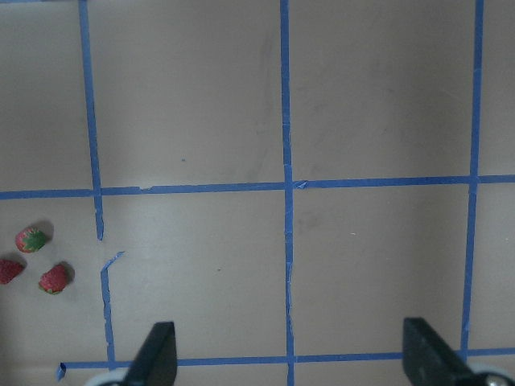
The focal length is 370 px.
What's the along-axis gap between the gripper tips and the strawberry at (x=30, y=239)? No need to be exact.

Moving straight along its axis, the tool tip reaches the level of the strawberry at (x=30, y=239) after 29 cm.

With respect to the gripper, is the strawberry at (x=30, y=239) located on the left or on the right?

Relative to my fingers, the strawberry at (x=30, y=239) is on my left.

